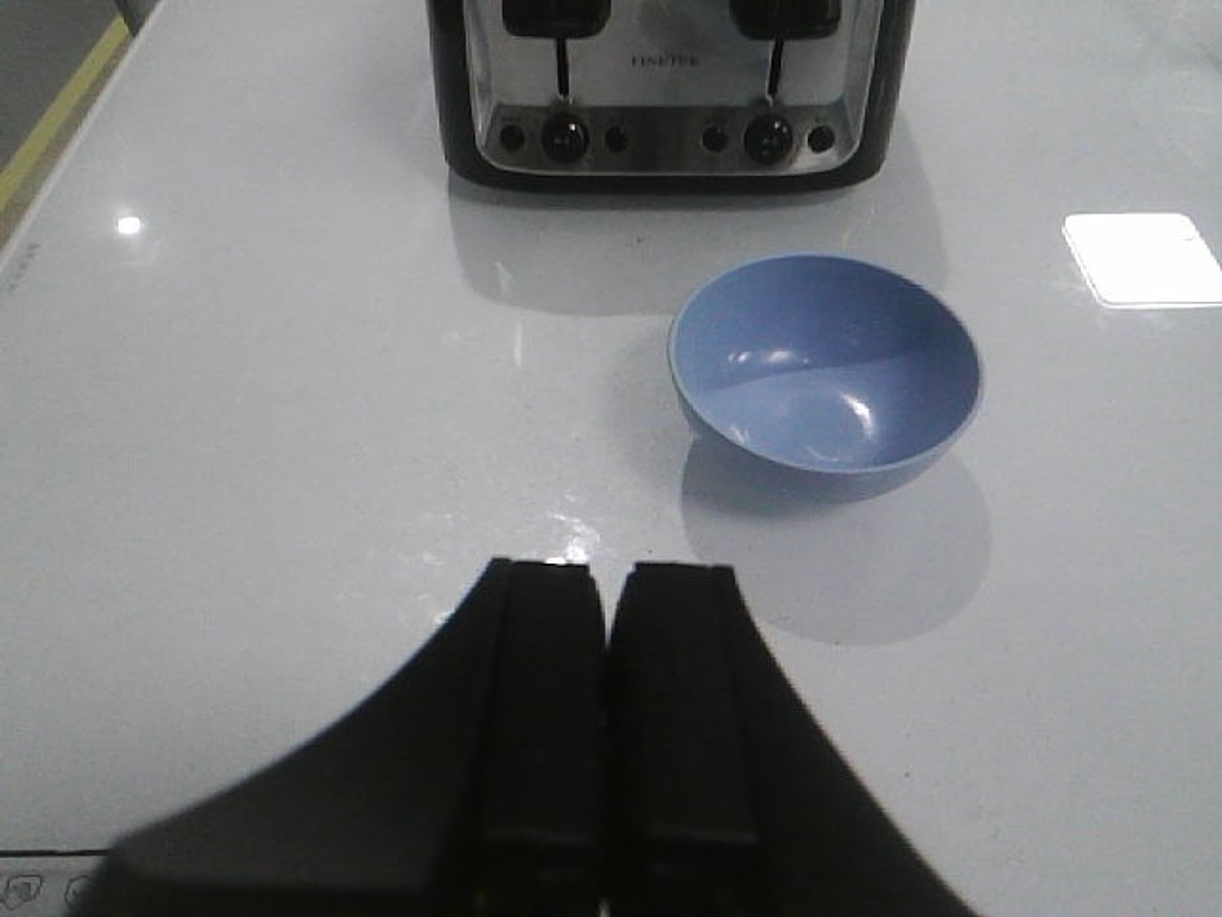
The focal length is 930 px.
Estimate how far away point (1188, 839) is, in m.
0.328
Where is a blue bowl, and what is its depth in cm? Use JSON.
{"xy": [821, 363], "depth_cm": 46.9}
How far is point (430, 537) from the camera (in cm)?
41.5
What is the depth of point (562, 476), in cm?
43.6
